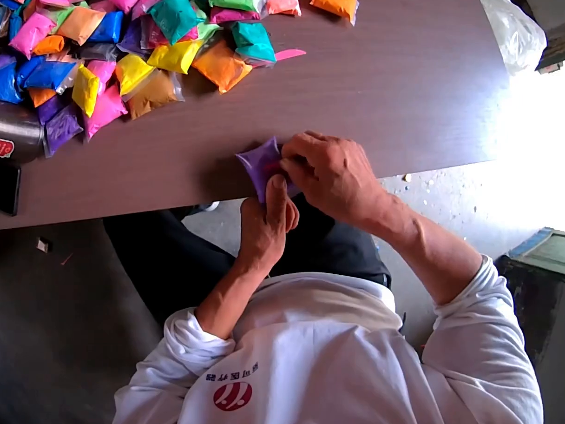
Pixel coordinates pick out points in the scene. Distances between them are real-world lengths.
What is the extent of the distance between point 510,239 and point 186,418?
1.73 meters

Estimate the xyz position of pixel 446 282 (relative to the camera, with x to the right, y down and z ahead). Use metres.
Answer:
(0.203, 0.089, 0.303)

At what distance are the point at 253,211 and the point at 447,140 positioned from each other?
305 mm

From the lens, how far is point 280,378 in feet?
0.84

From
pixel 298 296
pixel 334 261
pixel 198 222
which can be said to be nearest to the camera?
pixel 298 296

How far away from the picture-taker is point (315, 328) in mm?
327

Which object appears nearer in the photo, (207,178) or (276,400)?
(276,400)

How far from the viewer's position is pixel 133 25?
0.26 meters

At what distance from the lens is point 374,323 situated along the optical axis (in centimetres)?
37.4

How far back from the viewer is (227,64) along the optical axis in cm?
29.7

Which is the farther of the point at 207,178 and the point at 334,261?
the point at 334,261

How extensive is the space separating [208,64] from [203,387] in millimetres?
377

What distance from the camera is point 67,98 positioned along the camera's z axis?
0.28 meters

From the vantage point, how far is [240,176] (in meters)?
0.34

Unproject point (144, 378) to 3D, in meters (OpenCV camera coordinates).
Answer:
(-0.163, 0.214, 0.281)

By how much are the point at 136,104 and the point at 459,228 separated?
4.586 ft

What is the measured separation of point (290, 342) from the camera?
1.005 feet

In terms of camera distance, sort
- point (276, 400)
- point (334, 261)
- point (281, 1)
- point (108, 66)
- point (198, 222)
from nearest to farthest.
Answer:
point (276, 400) < point (108, 66) < point (281, 1) < point (334, 261) < point (198, 222)

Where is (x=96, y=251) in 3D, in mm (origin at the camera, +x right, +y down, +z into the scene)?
(-675, 159, 883)

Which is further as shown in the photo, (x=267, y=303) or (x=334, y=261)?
(x=334, y=261)

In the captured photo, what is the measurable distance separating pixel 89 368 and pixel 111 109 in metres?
1.67

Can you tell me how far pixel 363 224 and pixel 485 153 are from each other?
12.06 inches

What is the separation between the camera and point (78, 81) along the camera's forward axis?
253mm
